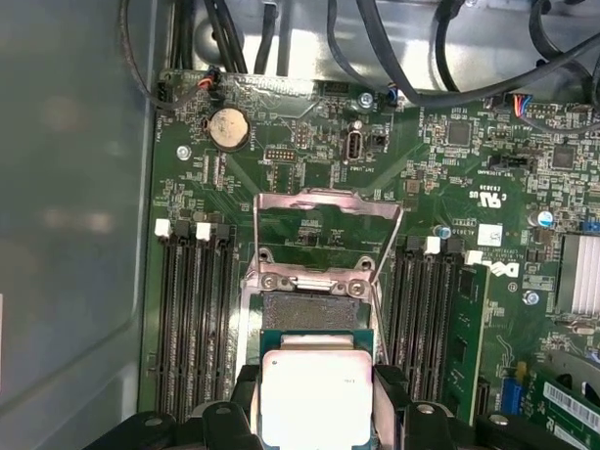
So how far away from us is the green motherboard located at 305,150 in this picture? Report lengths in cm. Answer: 21.0 cm, roughly.
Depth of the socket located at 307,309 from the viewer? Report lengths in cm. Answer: The socket located at 307,309 sits about 20.8 cm away.
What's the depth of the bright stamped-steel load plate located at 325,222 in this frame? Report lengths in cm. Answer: I'd estimate 21.1 cm.
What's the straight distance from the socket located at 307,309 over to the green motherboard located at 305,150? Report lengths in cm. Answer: 8.6 cm or so.
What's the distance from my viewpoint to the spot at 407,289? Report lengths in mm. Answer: Looks like 211 mm.
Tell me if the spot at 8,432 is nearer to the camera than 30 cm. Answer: Yep.
